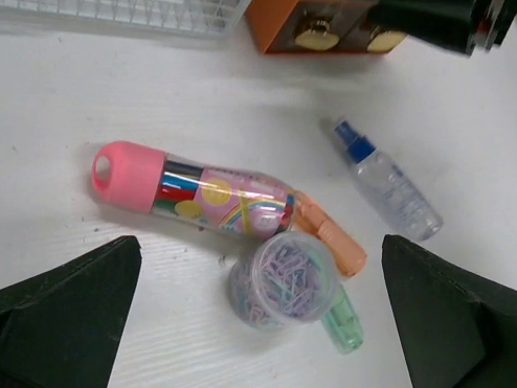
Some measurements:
- the gold knob at pixel (x=314, y=36) approach depth from the gripper tips: 0.26 meters
- depth of the pink cap: 0.25 meters
- the pink cap sideways distance from gripper: left: 0.08 meters
- the gold knob at pixel (x=314, y=36) side-to-side offset relative to the gripper: right: 0.04 meters
